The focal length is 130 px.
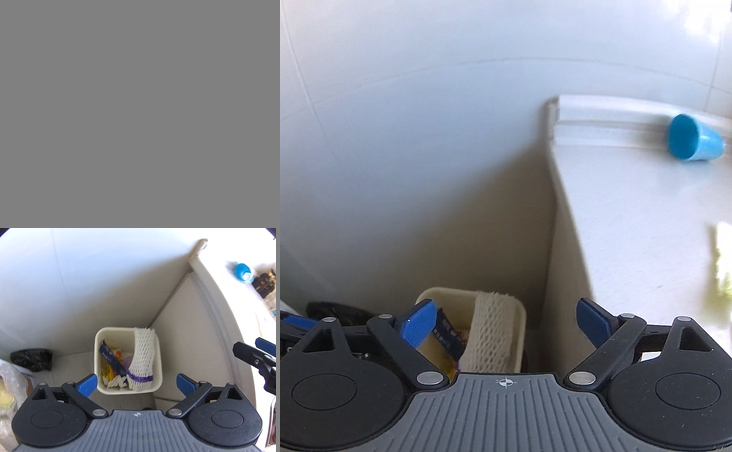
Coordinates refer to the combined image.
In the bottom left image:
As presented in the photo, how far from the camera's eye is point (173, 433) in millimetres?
44

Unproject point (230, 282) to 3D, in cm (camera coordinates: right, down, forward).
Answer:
(25.3, -16.7, 24.5)

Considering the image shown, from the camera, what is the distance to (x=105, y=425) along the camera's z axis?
51 mm

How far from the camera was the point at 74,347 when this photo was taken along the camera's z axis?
657 millimetres

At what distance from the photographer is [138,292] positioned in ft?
1.207

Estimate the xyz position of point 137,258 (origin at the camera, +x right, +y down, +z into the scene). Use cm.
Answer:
(0.1, -19.5, 23.8)

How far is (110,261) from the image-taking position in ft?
0.760

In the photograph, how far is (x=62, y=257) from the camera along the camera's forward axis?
17.6cm

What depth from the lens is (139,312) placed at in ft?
1.600

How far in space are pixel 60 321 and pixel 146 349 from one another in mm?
321

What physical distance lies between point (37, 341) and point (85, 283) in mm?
413

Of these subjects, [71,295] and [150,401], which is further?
[150,401]

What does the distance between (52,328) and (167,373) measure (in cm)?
52.5

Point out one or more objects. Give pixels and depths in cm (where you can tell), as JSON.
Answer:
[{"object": "dark blue wrapper", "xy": [112, 361], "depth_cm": 50.8}, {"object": "white foam net", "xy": [142, 359]}, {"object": "cream trash bin", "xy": [155, 366], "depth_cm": 42.4}]

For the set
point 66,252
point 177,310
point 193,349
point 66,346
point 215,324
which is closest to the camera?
point 66,252

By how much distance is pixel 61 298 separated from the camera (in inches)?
11.39

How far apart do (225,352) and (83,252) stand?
14.93 inches

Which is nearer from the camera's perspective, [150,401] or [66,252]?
[66,252]
